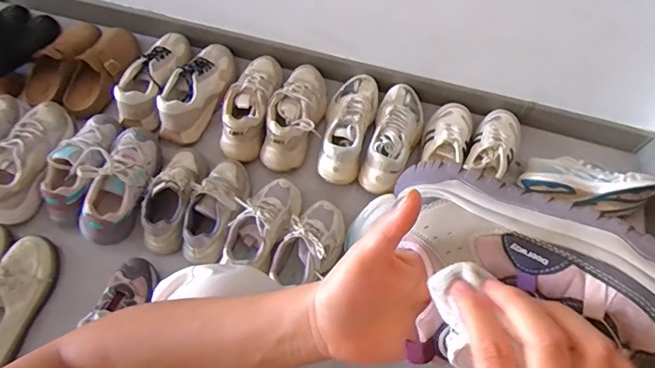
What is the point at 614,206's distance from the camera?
0.94 metres

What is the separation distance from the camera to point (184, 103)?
95.2cm

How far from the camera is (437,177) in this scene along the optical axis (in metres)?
0.34

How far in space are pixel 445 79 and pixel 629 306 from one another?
0.84 metres

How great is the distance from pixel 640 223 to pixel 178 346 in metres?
0.98

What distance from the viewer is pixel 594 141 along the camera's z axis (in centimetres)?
102.8

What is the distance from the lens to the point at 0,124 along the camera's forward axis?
960 mm

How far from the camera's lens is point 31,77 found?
102.9 cm

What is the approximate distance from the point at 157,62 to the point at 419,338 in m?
0.88

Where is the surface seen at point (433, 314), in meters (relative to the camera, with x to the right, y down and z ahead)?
(0.066, 0.081, 0.290)

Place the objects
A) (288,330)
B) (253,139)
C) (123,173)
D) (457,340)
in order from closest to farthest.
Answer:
(457,340)
(288,330)
(123,173)
(253,139)

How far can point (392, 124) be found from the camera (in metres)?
0.93

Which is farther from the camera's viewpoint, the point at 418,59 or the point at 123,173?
the point at 418,59

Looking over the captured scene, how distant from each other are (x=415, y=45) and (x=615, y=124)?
0.47 meters

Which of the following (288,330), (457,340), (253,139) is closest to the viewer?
(457,340)

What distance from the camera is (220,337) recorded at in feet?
1.09

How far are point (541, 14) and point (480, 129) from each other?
0.796 ft

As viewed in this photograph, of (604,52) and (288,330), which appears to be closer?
(288,330)

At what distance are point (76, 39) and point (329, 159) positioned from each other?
0.65 meters

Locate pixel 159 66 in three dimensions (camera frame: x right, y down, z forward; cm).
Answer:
(-35.7, -25.1, 98.5)

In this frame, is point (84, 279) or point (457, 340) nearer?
point (457, 340)

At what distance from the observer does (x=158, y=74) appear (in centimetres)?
97.3

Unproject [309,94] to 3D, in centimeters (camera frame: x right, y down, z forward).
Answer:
(-3.7, -18.7, 97.4)
